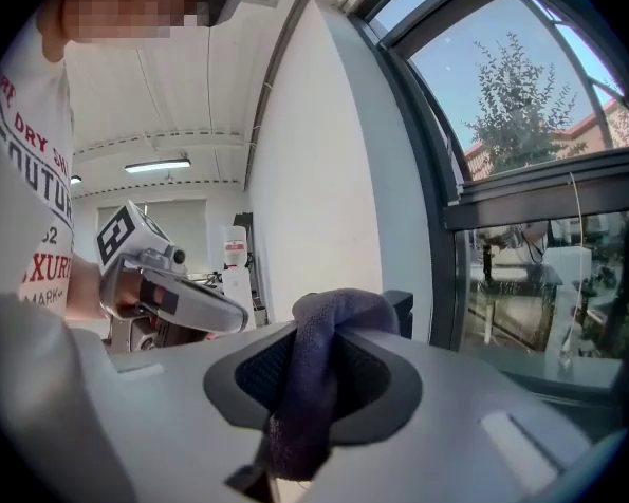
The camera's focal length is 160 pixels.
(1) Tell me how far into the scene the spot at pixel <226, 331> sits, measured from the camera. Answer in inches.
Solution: Roughly 4.9 inches.
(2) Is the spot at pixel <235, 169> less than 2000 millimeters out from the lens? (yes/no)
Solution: No.
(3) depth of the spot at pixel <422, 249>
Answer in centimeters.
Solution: Roughly 37.9 centimeters.
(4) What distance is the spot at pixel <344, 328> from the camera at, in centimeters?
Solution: Roughly 9.4 centimeters.
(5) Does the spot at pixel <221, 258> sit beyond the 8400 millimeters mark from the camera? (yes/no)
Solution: No.
